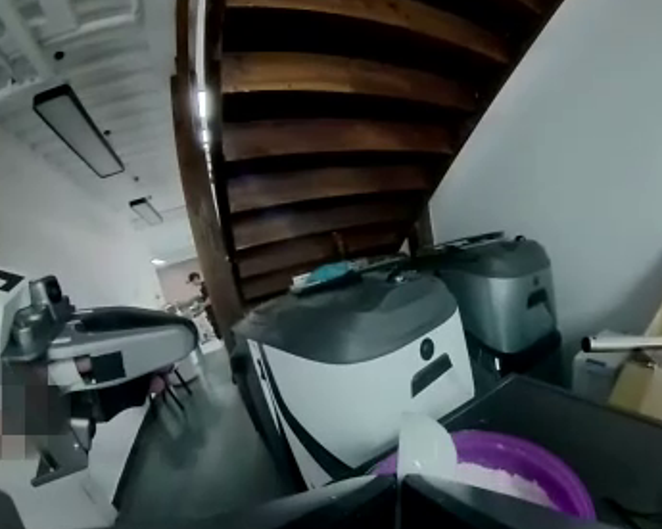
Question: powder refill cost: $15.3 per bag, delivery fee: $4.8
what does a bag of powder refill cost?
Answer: A bag of powder refill costs $15.3.

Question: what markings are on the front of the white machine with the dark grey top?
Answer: It has a black round spot and a black slanted bar on its white front.

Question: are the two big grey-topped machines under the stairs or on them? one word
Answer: under

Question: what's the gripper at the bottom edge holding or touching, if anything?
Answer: a white scoop-like piece

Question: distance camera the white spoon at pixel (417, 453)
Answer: 3.9 inches

